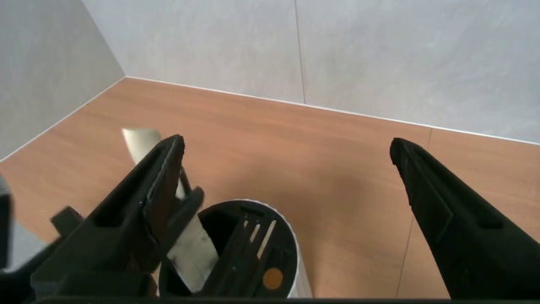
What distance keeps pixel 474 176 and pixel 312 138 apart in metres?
0.336

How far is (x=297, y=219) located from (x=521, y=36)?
48.4 centimetres

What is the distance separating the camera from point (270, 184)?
597mm

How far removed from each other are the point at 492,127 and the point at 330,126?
33.7 cm

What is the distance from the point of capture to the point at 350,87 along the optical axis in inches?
25.91

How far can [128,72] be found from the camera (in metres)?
1.087

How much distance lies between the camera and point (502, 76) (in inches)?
19.58

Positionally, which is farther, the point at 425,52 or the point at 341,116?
the point at 341,116

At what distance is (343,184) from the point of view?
563mm

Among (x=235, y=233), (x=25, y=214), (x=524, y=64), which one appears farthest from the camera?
(x=25, y=214)

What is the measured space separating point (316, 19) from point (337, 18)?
0.044 m

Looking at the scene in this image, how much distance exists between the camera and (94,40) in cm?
93.0

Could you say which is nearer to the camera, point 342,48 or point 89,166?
point 342,48

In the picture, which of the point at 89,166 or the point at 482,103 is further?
the point at 89,166

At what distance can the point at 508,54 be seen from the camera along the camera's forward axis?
47.0cm

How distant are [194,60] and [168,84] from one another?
0.219 m

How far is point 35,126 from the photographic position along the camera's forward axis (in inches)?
33.70

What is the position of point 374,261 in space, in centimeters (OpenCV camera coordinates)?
(17.4, 18.2, 45.2)

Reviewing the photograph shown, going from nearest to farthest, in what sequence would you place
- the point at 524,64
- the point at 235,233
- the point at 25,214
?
1. the point at 235,233
2. the point at 524,64
3. the point at 25,214

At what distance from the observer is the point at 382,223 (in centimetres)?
49.3

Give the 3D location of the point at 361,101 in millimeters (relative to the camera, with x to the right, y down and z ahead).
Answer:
(228, -122, 676)

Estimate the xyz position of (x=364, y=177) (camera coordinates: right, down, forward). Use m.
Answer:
(0.196, 0.055, 0.565)

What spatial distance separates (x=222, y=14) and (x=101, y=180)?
0.520 m
